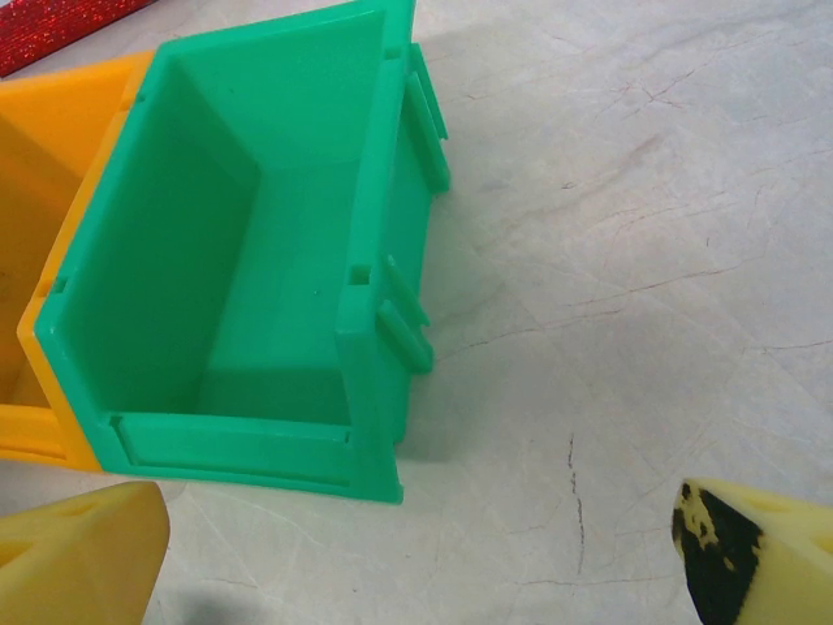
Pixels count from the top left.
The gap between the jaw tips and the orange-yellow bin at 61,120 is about 28.3 cm.
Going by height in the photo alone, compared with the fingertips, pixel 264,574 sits lower.
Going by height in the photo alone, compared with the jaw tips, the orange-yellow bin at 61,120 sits higher.
